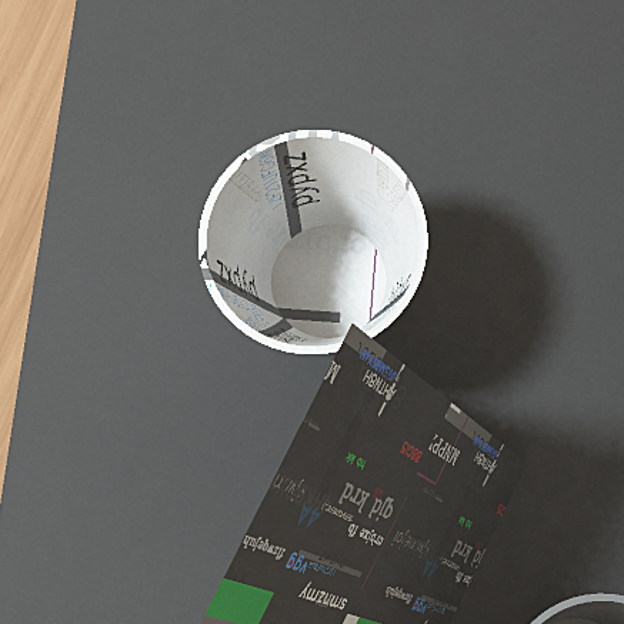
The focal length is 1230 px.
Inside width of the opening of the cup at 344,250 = 55mm
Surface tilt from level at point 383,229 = 78 degrees
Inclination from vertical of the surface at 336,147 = 10 degrees
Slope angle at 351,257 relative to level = 0 degrees
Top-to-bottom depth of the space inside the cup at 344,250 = 51mm
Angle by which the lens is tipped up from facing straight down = 12 degrees
